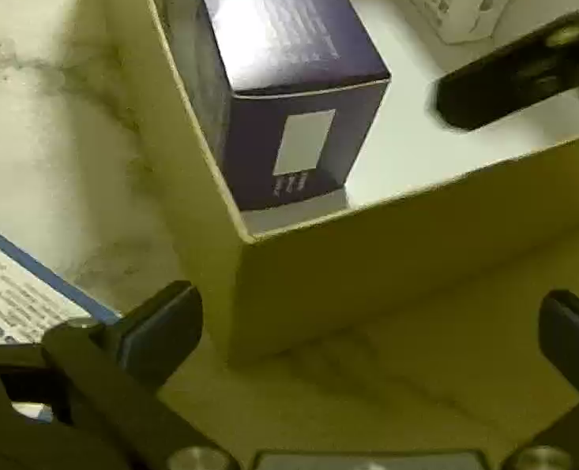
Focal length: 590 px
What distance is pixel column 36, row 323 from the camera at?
17.6 cm
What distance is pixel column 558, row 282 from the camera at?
27.2 cm
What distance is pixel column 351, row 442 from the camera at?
22.5 cm
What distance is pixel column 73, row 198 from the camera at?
25.8 cm
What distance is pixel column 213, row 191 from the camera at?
14.5 cm
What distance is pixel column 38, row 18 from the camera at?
30.7 cm
